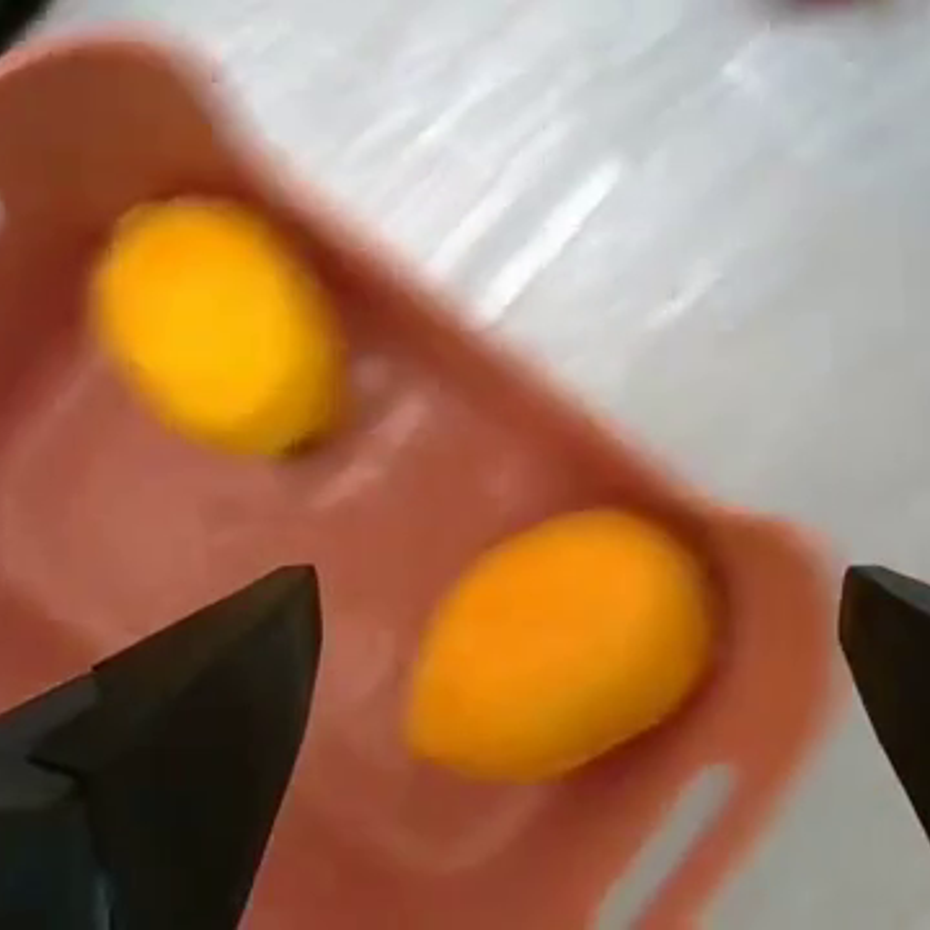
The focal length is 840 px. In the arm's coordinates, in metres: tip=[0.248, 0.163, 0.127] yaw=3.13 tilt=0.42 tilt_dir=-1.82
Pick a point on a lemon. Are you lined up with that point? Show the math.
Lemon: at (561, 660)
Spot straight below the gripper: (516, 579)
Gap right in the image: about 0.009 m
Gap up in the image: about -0.017 m
Image right, in the arm's axes = (cos(yaw), sin(yaw)) = (cos(3.13), sin(3.13)) = (-1.000, 0.012)
Image up, in the arm's axes = (-sin(yaw), cos(yaw)) = (-0.012, -1.000)
Move = gap right * image right + gap up * image up = 0.009 * (-1.000, 0.012) + (-0.017) * (-0.012, -1.000) = (-0.009, 0.017) m
New position = tip + move = (0.248, 0.163) + (-0.009, 0.017) = (0.239, 0.180) m
Length of the move = sqrt((-0.009)^2 + 0.017^2) = 0.019 m
Lined up (within 0.02 m)? 0.019 < 0.02, so yes
